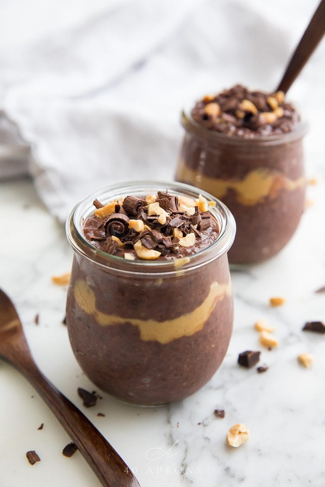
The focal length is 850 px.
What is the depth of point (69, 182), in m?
0.550
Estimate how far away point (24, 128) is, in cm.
55.0
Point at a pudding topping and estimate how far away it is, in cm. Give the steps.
Position in the image: (152, 227)
Opposite edges: (83, 229), (217, 225)
Size in pixels = √((217 - 83)² + (229 - 225)²) = 134 px
Physical size ≈ 5.7 cm
Distance from the camera = focal length · physical size / size in pixels = 850 · 5.7 / 134 = 36.2 cm
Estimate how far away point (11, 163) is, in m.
0.557
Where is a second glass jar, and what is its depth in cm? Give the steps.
Position in the image: (249, 184)
Opposite edges: (185, 111), (291, 235)
Size in pixels = √((291 - 185)² + (235 - 111)²) = 163 px
Physical size ≈ 8.7 cm
Distance from the camera = focal length · physical size / size in pixels = 850 · 8.7 / 163 = 45.4 cm
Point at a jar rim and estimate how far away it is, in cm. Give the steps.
Position in the image: (139, 264)
Opposite edges: (66, 227), (234, 232)
Size in pixels = √((234 - 66)² + (232 - 227)²) = 168 px
Physical size ≈ 7.0 cm
Distance from the camera = focal length · physical size / size in pixels = 850 · 7.0 / 168 = 35.4 cm
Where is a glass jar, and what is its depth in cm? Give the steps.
Position in the image: (150, 310)
Opposite edges: (142, 182), (154, 403)
Size in pixels = √((154 - 142)² + (403 - 182)²) = 221 px
Physical size ≈ 9.3 cm
Distance from the camera = focal length · physical size / size in pixels = 850 · 9.3 / 221 = 35.8 cm
